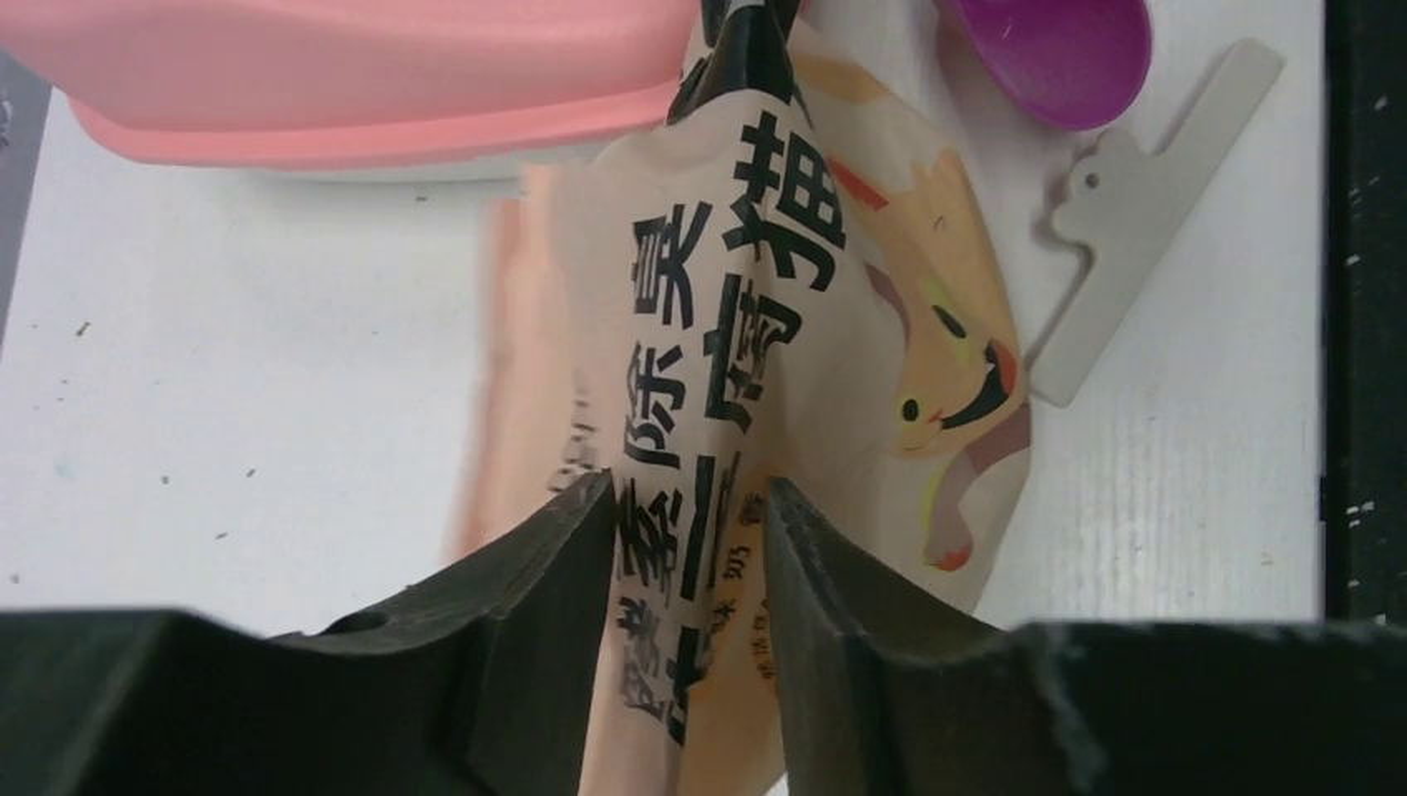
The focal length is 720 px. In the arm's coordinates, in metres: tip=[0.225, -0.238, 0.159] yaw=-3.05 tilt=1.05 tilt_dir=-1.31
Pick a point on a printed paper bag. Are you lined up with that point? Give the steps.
Printed paper bag: pixel (754, 330)
Going straight down, the gripper lands at: (690, 485)
Error right in the image ≈ 0.018 m
Error up in the image ≈ 0.028 m
Image right, in the arm's axes = (cos(yaw), sin(yaw)) = (cos(-3.05), sin(-3.05)) = (-0.996, -0.091)
Image up, in the arm's axes = (-sin(yaw), cos(yaw)) = (0.091, -0.996)
Move = error right × image right + error up × image up = 0.018 × (-0.996, -0.091) + 0.028 × (0.091, -0.996) = (-0.015, -0.030) m
Target = tip + move = (0.225, -0.238) + (-0.015, -0.030) = (0.210, -0.268) m
Length of the move = √((-0.015)² + (-0.030)²) = 0.034 m
Lined up (within 0.02 m)? 0.034 ≥ 0.02, so no
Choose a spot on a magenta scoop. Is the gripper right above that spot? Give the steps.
Magenta scoop: pixel (1062, 48)
Going straight down, the gripper lands at: (690, 485)
Error right in the image ≈ 0.094 m
Error up in the image ≈ 0.148 m
Image right, in the arm's axes = (cos(yaw), sin(yaw)) = (cos(-3.05), sin(-3.05)) = (-0.996, -0.091)
Image up, in the arm's axes = (-sin(yaw), cos(yaw)) = (0.091, -0.996)
Move = error right × image right + error up × image up = 0.094 × (-0.996, -0.091) + 0.148 × (0.091, -0.996) = (-0.080, -0.156) m
Target = tip + move = (0.225, -0.238) + (-0.080, -0.156) = (0.145, -0.394) m
Length of the move = √((-0.080)² + (-0.156)²) = 0.175 m
Lined up (within 0.02 m)? 0.175 ≥ 0.02, so no
